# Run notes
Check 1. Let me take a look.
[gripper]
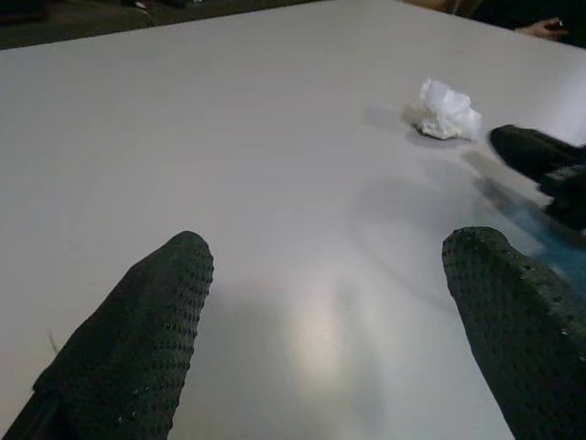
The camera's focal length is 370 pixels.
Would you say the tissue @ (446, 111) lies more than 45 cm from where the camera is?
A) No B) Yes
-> A) No
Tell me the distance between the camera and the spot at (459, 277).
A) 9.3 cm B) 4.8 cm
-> A) 9.3 cm
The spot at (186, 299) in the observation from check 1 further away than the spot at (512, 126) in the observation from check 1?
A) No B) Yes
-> A) No
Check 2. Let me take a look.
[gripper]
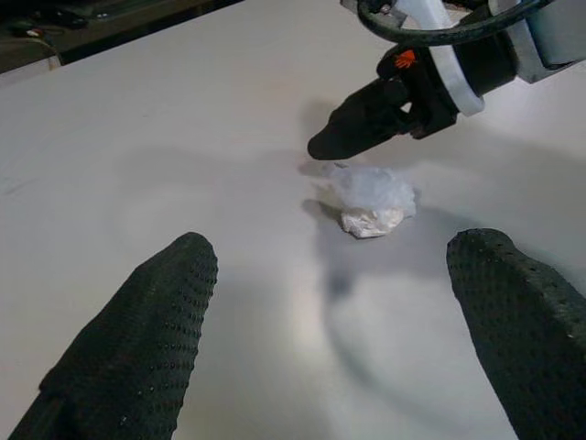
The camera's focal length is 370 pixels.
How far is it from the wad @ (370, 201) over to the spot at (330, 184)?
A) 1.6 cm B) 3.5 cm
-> B) 3.5 cm
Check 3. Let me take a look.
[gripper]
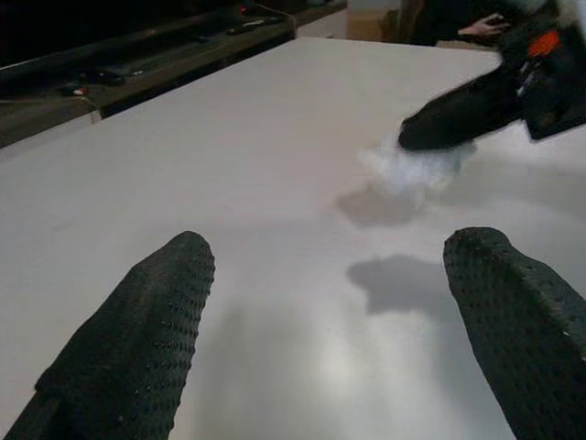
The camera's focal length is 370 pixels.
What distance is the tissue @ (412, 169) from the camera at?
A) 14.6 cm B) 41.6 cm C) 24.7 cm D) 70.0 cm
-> C) 24.7 cm
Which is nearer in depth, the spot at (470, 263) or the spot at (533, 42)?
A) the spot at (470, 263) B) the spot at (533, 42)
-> A) the spot at (470, 263)
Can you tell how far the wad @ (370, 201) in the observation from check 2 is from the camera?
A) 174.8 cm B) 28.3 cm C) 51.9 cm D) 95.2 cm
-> B) 28.3 cm
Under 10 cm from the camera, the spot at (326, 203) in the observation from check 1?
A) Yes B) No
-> B) No
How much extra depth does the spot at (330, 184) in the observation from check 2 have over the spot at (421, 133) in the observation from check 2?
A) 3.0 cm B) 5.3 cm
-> B) 5.3 cm
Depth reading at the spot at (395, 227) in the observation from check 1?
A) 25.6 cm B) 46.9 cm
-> A) 25.6 cm
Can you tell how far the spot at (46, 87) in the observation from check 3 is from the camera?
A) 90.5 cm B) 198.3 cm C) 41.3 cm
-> A) 90.5 cm
